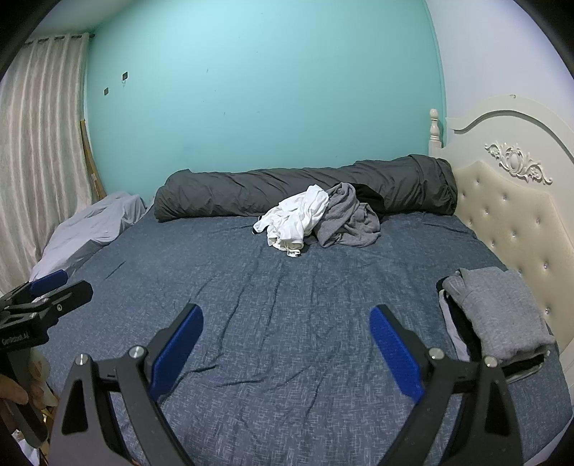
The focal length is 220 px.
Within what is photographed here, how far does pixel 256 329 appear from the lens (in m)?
0.530

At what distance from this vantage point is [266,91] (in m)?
1.024

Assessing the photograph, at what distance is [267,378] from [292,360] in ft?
0.227

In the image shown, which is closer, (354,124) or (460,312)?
(460,312)

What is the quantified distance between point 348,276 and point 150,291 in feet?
2.237

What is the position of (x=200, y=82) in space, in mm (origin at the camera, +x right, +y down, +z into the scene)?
(-543, -1034, 1009)

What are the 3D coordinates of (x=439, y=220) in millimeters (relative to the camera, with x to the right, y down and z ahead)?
(707, -122, 837)

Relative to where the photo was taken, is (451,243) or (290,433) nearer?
(290,433)

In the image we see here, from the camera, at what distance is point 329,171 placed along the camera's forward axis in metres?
1.108

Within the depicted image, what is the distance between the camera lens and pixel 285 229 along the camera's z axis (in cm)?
84.4

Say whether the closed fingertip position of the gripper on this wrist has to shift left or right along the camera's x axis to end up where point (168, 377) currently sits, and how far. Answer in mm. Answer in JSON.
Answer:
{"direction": "left", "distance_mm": 50}

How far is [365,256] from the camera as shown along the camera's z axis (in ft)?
2.470

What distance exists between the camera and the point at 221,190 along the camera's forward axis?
111.3 centimetres

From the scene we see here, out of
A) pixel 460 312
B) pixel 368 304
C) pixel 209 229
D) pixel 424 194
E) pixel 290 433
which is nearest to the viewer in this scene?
pixel 290 433

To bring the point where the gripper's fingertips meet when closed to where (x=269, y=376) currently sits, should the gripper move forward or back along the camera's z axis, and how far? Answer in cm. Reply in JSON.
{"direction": "forward", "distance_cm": 28.3}

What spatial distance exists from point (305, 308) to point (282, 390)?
244mm

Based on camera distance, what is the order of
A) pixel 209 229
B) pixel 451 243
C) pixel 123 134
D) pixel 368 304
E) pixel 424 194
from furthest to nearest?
pixel 123 134, pixel 209 229, pixel 424 194, pixel 451 243, pixel 368 304

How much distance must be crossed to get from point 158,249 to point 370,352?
3.150ft

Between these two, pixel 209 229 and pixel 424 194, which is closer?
pixel 424 194

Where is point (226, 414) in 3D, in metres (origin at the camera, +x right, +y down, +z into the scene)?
(-0.119, 0.331, 0.328)

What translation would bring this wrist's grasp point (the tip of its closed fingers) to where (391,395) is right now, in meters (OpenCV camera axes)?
(0.204, 0.255, 0.195)

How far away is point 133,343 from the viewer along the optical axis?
18.59 inches

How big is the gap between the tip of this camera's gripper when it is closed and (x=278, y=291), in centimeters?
52.8

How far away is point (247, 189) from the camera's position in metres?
1.106

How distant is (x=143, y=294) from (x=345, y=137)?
1235mm

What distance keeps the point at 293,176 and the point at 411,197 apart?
60.7cm

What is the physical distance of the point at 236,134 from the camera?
1.179 m
